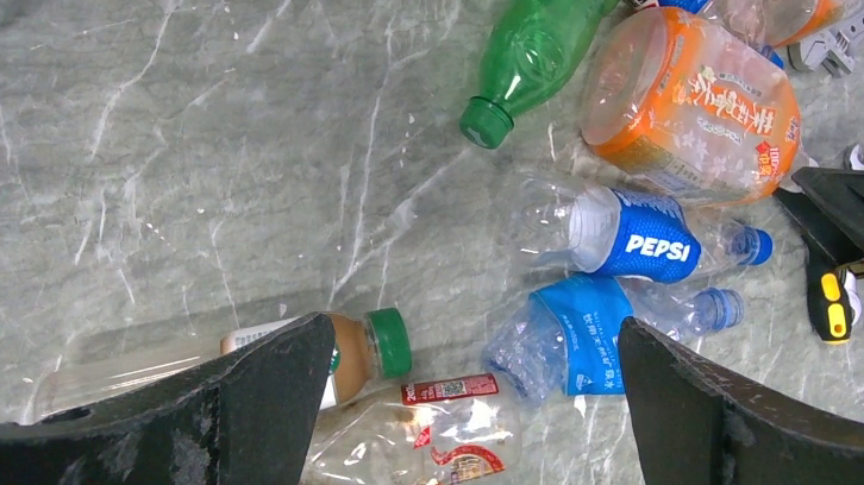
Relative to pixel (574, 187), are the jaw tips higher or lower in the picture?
Lower

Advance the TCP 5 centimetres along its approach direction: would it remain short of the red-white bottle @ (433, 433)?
Nope

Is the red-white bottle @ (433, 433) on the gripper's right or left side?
Left

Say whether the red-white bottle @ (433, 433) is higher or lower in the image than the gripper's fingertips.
Lower

